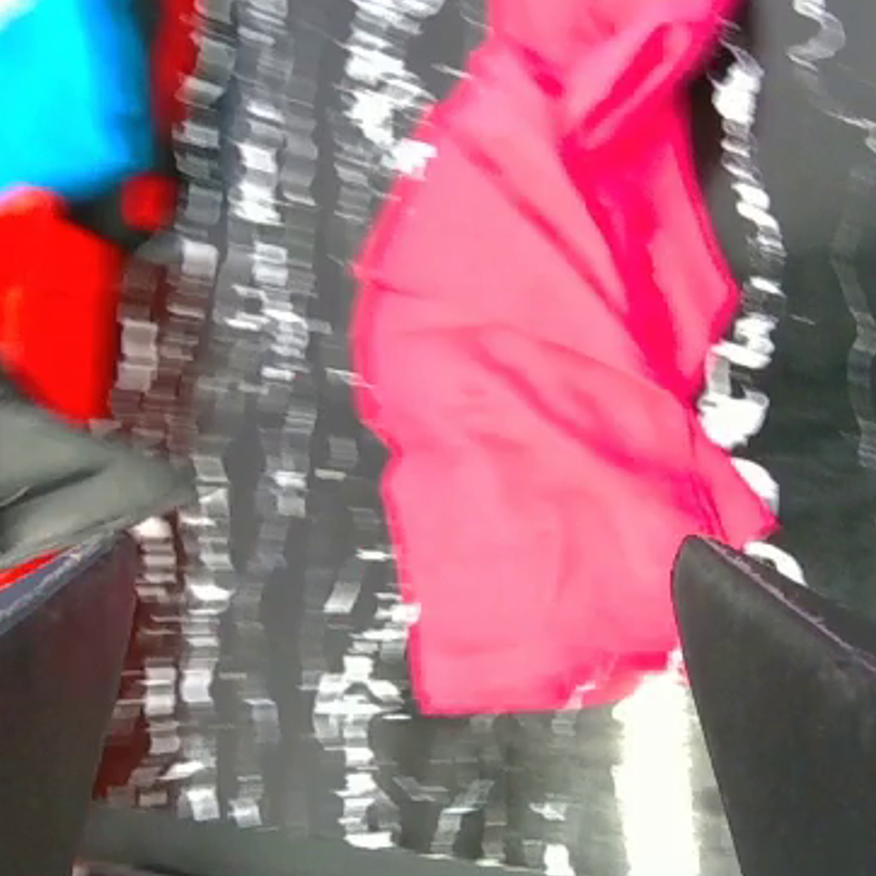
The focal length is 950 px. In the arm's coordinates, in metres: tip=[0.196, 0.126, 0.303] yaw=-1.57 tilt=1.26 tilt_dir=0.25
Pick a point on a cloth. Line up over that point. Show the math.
Cloth: pixel (550, 289)
Going straight down, the gripper lands at: (853, 665)
Gap right in the picture ≈ -0.093 m
Gap up in the picture ≈ 0.166 m
Picture right, in the arm's axes = (cos(yaw), sin(yaw)) = (cos(-1.57), sin(-1.57)) = (0.001, -1.000)
Picture up, in the arm's axes = (-sin(yaw), cos(yaw)) = (1.000, 0.001)
Move = gap right * picture right + gap up * picture up = -0.093 * (0.001, -1.000) + 0.166 * (1.000, 0.001) = (0.166, 0.093) m
Target = tip + move = (0.196, 0.126) + (0.166, 0.093) = (0.362, 0.219) m
Distance to move = sqrt(0.166^2 + 0.093^2) = 0.190 m
Lined up already (within 0.02 m)? 0.190 >= 0.02, so no
